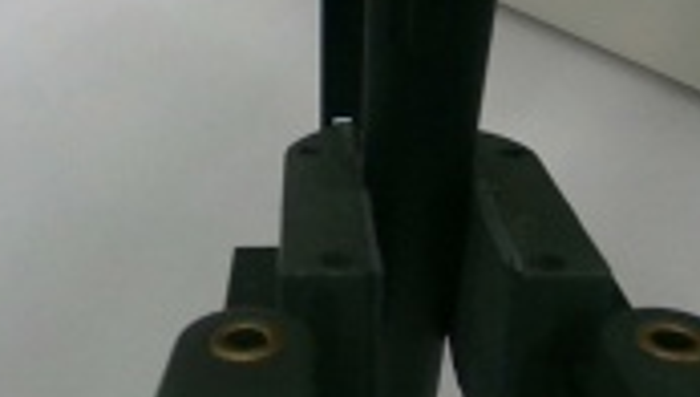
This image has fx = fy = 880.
[request] Would the surface at (434, 289) be farther from the viewpoint than the surface at (252, 394)? True or false?
[reply] True
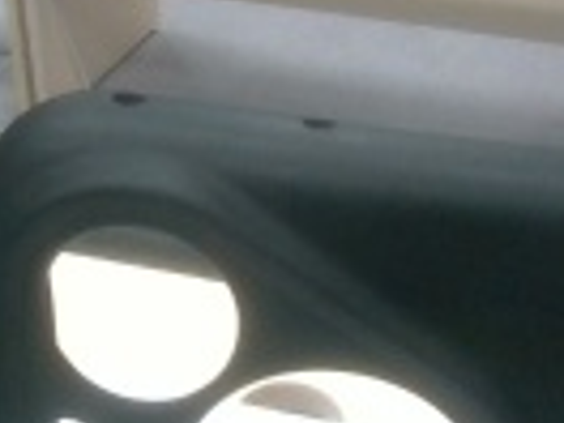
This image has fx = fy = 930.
[request] Would the surface at (412, 10) be farther from the viewpoint than the surface at (365, 27)? True or false?
[reply] False
